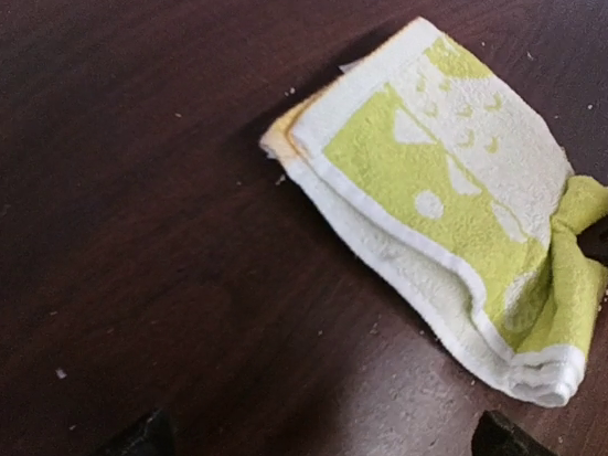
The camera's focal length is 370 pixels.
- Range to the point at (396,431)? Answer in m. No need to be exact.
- 0.14 metres
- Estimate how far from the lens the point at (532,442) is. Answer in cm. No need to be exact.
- 6 centimetres
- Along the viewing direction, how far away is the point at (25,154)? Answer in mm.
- 140 millimetres
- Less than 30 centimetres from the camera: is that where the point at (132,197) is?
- yes
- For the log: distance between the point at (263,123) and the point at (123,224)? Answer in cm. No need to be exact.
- 8 centimetres
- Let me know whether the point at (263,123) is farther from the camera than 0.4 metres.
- no
